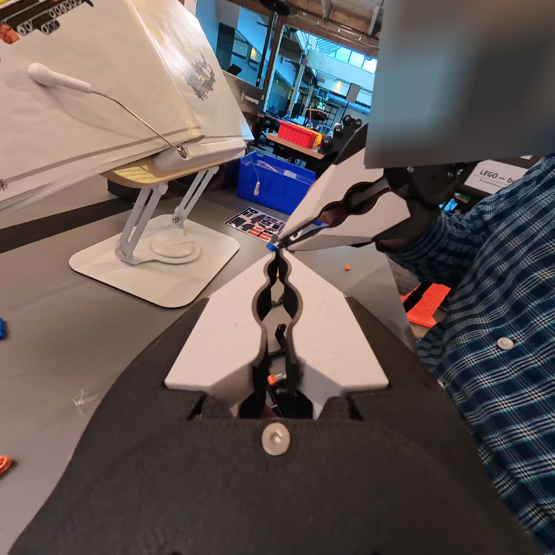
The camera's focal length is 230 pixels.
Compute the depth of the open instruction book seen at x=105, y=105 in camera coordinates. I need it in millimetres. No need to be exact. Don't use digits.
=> one hundred sixty millimetres
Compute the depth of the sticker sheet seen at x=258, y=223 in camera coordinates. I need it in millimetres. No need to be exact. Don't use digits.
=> five hundred seventy-six millimetres
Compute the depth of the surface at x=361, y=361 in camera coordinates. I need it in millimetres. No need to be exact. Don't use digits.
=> seventy millimetres
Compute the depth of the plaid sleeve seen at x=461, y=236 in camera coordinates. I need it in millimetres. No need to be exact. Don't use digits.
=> three hundred two millimetres
